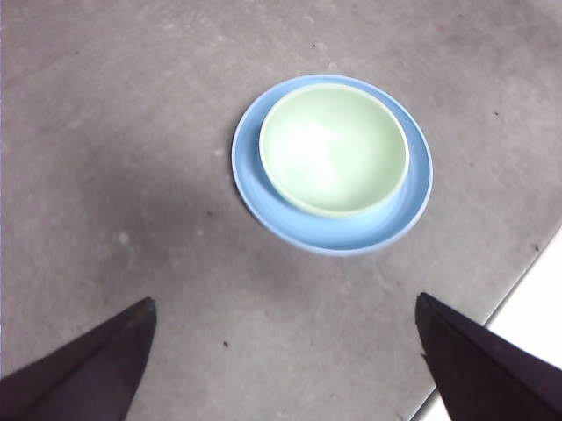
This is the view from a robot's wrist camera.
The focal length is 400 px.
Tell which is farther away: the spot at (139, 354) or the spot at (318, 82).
The spot at (318, 82)
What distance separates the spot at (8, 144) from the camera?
0.394 metres
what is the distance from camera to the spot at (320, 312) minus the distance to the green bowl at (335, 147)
-0.060 metres
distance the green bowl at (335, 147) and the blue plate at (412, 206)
0.100 metres
